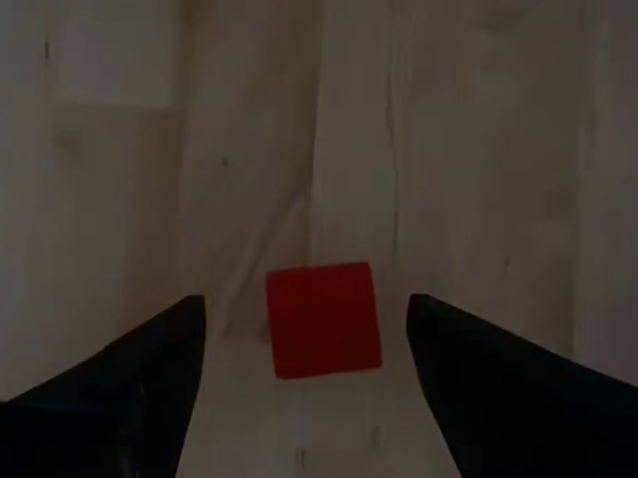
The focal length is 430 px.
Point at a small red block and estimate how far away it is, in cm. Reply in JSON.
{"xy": [323, 319], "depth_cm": 11.4}
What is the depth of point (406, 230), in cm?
14.5
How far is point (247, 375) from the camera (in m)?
0.14
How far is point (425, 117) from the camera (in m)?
0.15
